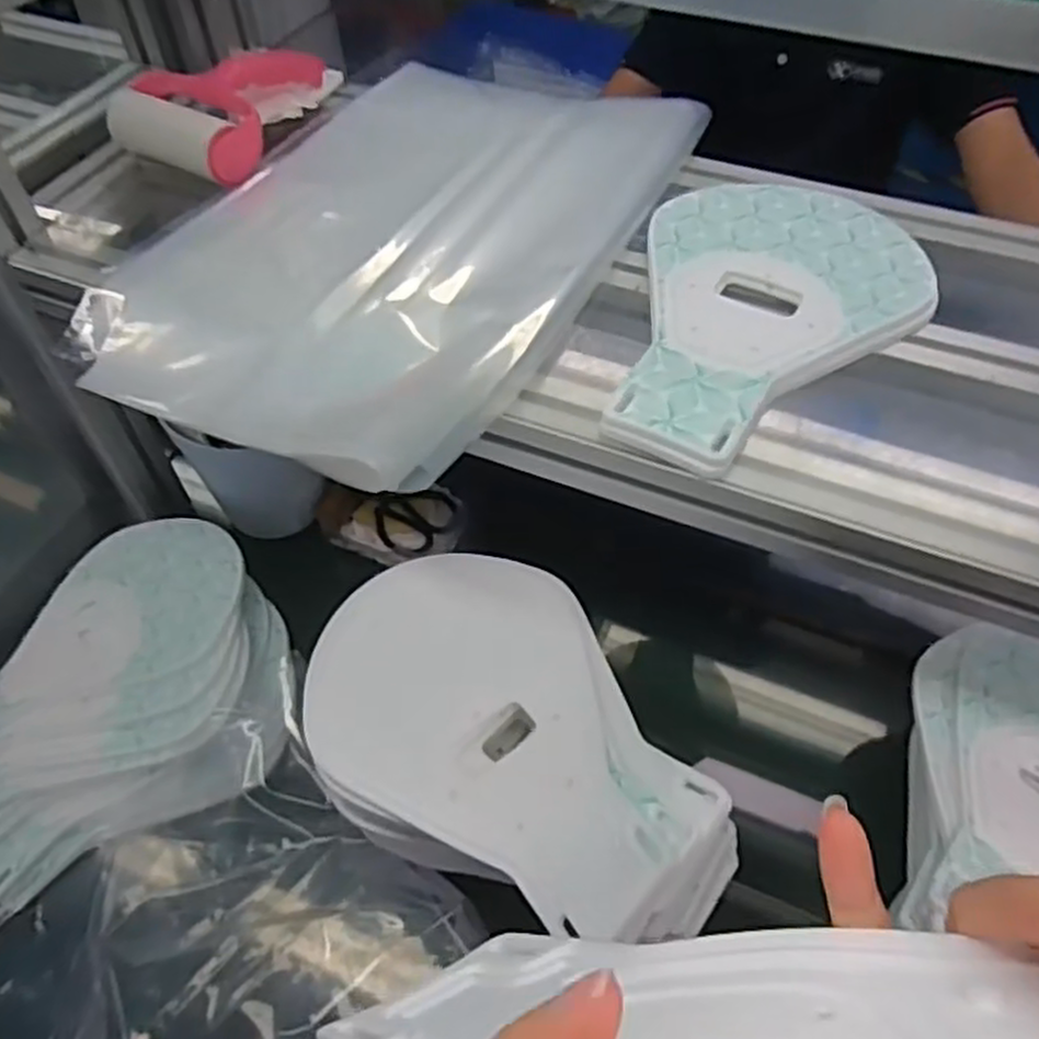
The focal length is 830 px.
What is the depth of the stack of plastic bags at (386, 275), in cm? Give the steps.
Opposite edges: (200, 432), (673, 98)
Actual span ≈ 38.4 cm
Apparent span = √((673 - 200)² + (432 - 98)²) = 579 px
Distance = focal length · actual span / apparent span = 830 · 38.4 / 579 = 55.0 cm
